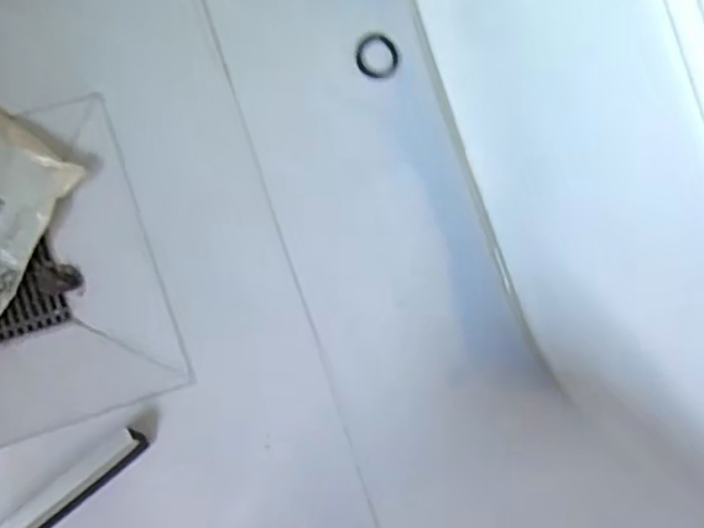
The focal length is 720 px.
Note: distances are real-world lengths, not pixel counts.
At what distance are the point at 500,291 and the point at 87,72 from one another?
0.42m

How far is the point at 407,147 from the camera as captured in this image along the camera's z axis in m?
0.67

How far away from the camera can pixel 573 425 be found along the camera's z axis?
2.189 ft

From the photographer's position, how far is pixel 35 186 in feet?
2.02

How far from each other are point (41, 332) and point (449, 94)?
42.1 centimetres

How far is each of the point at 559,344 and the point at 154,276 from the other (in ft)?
1.24

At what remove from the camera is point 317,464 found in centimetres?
65.9

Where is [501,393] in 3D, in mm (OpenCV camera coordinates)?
(142, 123, 675)

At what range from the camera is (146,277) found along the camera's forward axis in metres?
0.64

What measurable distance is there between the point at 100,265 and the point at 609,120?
1.507 ft

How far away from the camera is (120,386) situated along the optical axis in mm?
633

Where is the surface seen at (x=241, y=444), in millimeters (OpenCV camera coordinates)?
(-100, 166, 657)

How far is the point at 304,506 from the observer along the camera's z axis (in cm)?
65.7

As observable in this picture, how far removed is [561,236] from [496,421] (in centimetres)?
18.2

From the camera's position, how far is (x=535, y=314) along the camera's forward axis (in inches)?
26.45

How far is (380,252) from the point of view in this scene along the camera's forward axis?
2.186 ft

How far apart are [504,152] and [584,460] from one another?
29.7 cm

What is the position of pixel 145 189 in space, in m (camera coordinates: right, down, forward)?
(-0.181, -0.065, 0.643)
